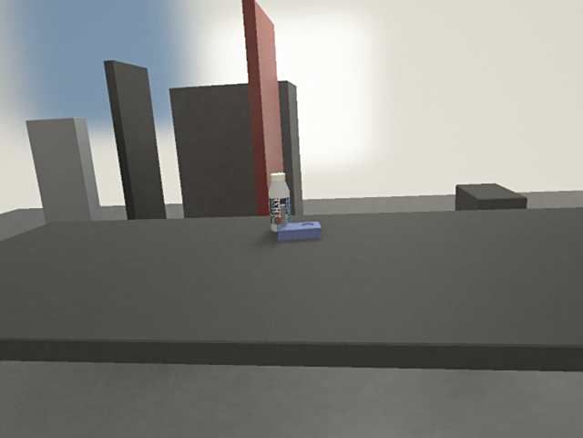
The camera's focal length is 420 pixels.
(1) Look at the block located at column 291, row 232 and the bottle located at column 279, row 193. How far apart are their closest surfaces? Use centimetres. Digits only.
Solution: 1.5
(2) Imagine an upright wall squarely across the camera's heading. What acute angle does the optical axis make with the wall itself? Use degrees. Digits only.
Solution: 77
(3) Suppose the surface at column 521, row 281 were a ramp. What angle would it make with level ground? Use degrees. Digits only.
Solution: 0
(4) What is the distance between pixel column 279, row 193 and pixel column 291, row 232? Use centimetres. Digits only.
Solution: 9.5
